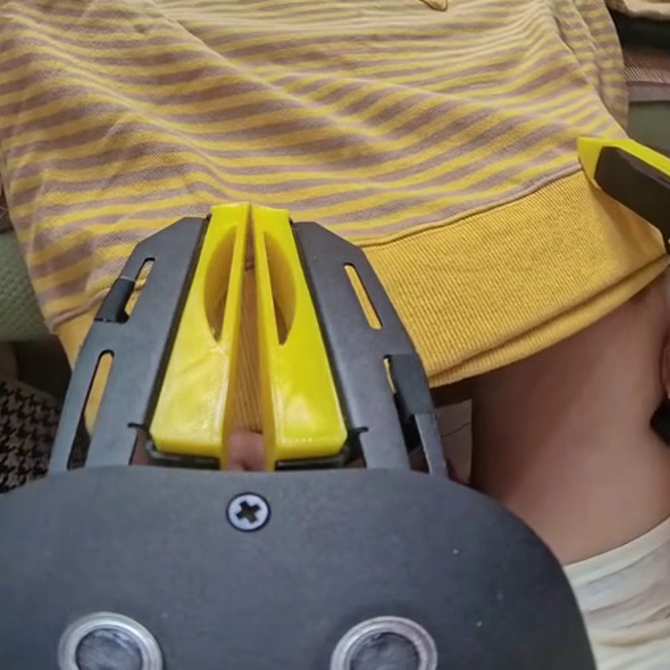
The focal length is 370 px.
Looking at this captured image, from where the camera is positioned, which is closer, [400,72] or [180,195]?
[180,195]

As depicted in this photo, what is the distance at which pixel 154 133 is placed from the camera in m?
0.16

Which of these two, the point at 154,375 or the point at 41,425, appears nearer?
the point at 154,375

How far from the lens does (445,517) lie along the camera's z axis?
2.35 inches

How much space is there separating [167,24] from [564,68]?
0.34 m

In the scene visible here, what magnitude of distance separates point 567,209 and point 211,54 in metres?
0.25

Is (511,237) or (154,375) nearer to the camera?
(154,375)

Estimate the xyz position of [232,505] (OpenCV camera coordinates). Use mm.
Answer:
(-14, 27, 55)

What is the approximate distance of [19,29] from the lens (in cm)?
12.2

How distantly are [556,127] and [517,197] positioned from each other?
0.210 ft

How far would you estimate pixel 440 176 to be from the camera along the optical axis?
0.22m

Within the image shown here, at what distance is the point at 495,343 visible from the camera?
0.20 meters

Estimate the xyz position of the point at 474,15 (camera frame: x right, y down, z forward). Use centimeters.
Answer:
(17.4, -32.0, 29.1)

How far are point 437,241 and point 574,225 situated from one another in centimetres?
8.7

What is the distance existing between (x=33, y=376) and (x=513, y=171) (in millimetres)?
624

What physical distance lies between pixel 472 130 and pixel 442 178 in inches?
1.79

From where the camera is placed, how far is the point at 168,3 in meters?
0.23

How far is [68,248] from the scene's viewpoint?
153 millimetres

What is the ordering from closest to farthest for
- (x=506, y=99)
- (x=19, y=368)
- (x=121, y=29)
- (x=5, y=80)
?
(x=5, y=80), (x=121, y=29), (x=506, y=99), (x=19, y=368)

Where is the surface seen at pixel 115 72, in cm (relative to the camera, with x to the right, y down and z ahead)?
(-13.9, -16.5, 16.9)

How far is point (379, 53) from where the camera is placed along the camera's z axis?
257mm

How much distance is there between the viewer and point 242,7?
0.800 ft

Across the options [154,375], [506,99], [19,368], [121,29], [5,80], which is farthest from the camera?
[19,368]
